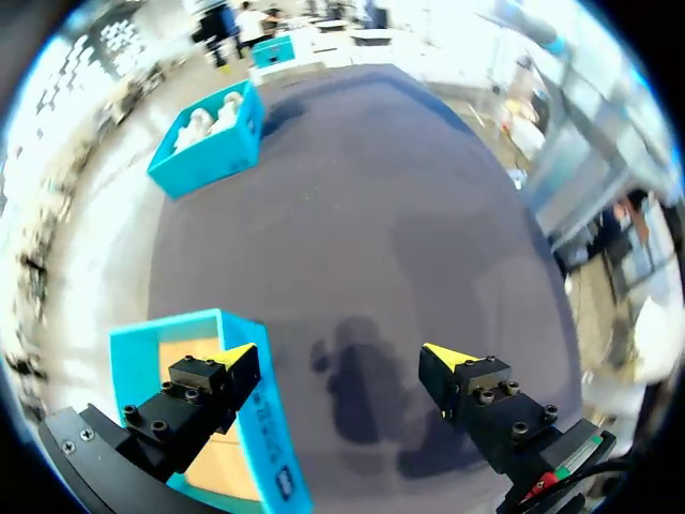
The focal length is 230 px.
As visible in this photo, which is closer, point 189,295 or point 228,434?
point 228,434

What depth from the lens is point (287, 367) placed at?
0.334 meters

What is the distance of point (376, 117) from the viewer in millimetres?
566

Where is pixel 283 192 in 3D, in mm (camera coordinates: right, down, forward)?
(-128, -155, 475)

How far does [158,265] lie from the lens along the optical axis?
1.435 ft

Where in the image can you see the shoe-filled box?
[209,133]

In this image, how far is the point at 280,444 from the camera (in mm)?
246

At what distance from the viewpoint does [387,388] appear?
31.0 cm

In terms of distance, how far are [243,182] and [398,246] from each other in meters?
0.399

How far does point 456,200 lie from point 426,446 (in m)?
0.480

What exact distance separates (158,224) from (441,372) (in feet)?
2.353

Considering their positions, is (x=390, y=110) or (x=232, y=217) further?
(x=390, y=110)

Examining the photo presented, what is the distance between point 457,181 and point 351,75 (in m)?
0.704

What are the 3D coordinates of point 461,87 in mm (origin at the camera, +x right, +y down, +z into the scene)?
(1624, -2342, 2019)

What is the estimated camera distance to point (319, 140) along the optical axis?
0.537 metres

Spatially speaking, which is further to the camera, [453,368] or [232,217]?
[232,217]

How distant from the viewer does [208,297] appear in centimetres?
39.3

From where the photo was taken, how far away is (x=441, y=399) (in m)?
0.079
